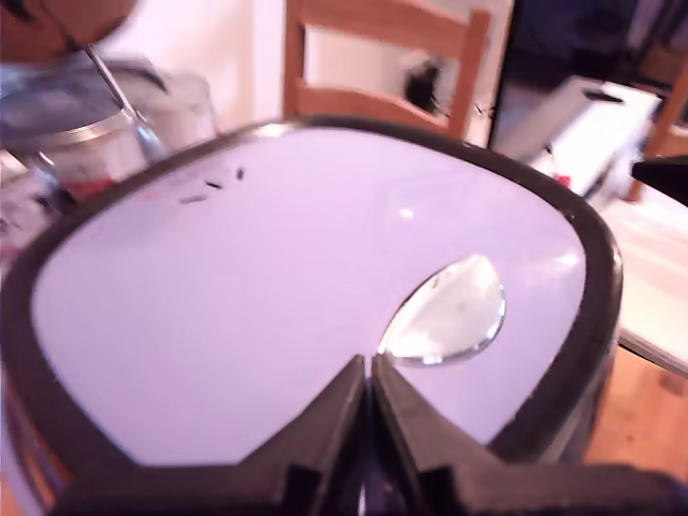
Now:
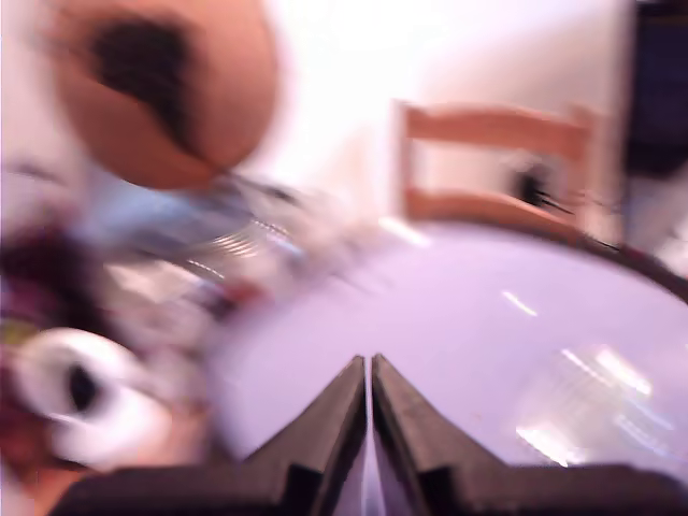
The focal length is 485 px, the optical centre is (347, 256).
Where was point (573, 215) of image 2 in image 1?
[454, 116]
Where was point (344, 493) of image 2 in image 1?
on the gripper
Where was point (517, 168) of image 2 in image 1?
[404, 64]
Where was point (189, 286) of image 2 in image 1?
[42, 184]
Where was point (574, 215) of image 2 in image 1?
[455, 116]
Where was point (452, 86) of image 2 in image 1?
out of view
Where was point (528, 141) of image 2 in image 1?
[417, 35]
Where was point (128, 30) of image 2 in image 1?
out of view
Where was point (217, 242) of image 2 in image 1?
[72, 132]
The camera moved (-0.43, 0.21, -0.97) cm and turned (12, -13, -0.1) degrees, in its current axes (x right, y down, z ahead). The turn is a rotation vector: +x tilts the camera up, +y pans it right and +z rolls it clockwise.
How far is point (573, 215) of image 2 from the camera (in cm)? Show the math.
In image 1: (454, 116)
Lens distortion: small
Without the rotation = (454, 116) rotated by (-12, 13, 0.1) degrees = (571, 215)
Parallax in x = 571 - 573 = -2 px, too small to triangulate
Estimated depth ≈ 68.0 cm
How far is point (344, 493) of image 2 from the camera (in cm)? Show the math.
In image 1: it moves with the camera, so can't triangulate
Estimated depth ≈ 9.2 cm
